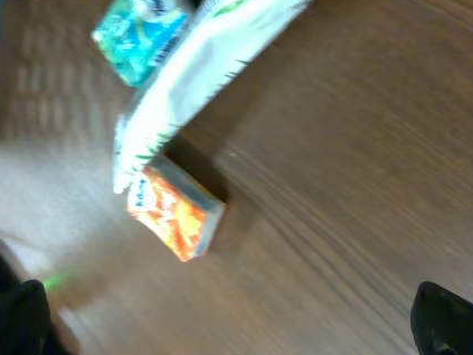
**0.35 m forward along the gripper axis — would that still leave it short of the packet at pixel (173,205)? Yes or no?**
No

**Operator question: is the packet at pixel (173,205) on the right of the gripper? Yes or no?**
No

